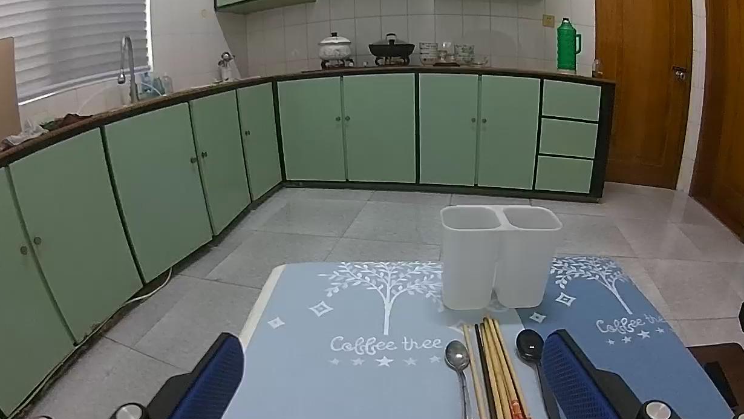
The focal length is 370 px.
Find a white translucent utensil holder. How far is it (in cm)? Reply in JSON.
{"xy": [501, 248], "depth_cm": 44.2}
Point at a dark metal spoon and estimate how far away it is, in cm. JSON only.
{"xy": [528, 341], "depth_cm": 39.5}
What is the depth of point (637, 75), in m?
2.148
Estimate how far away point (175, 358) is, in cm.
103.4
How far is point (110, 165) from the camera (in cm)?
109.3
